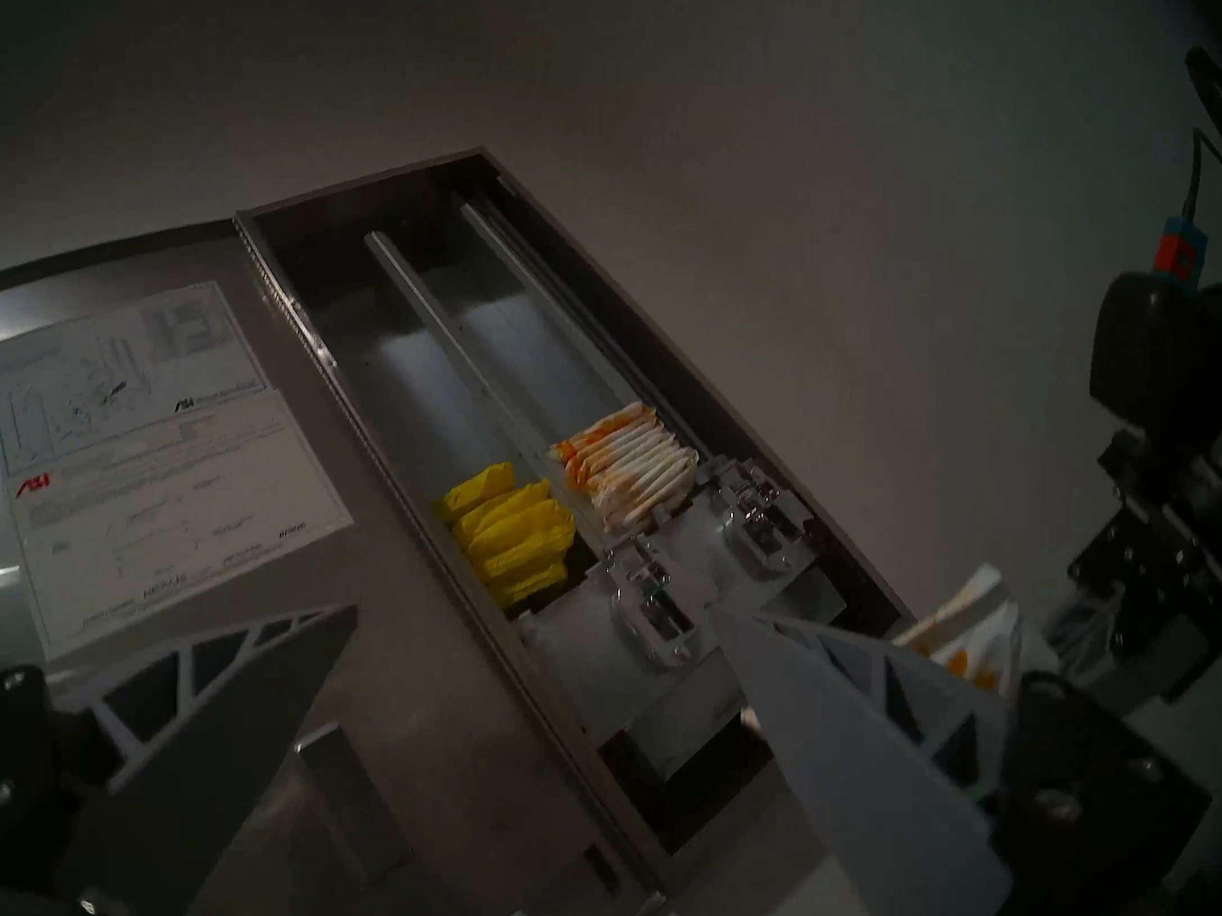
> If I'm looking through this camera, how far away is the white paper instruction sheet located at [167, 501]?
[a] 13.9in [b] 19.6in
[a] 13.9in
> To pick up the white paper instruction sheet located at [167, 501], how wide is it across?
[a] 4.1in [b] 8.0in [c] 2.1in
[b] 8.0in
